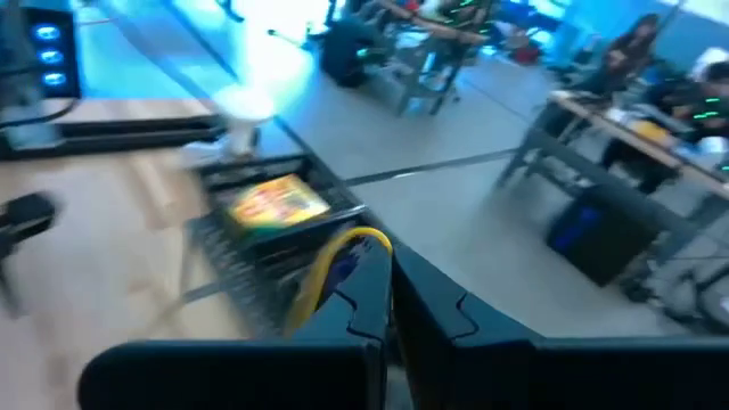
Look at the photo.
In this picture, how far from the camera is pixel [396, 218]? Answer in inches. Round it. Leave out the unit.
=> 87
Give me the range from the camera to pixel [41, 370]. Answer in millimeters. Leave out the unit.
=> 369
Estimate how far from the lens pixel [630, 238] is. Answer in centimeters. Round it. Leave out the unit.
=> 224
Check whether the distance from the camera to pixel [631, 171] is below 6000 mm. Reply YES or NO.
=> YES.
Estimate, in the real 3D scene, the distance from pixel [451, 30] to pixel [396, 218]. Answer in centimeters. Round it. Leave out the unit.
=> 192
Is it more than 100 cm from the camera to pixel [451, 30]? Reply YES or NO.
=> YES.
